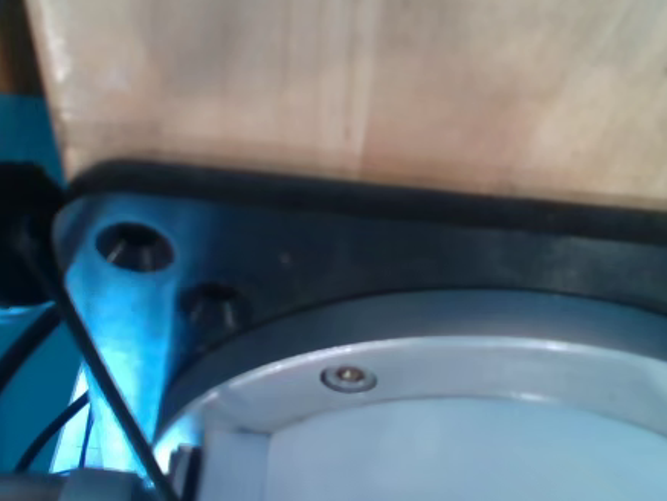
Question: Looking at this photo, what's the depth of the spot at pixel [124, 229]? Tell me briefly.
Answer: Roughly 0.132 m from the viewpoint.

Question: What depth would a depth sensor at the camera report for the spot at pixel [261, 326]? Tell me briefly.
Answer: About 0.142 m.

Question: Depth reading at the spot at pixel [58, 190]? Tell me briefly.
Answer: It's roughly 0.144 m from the lens.

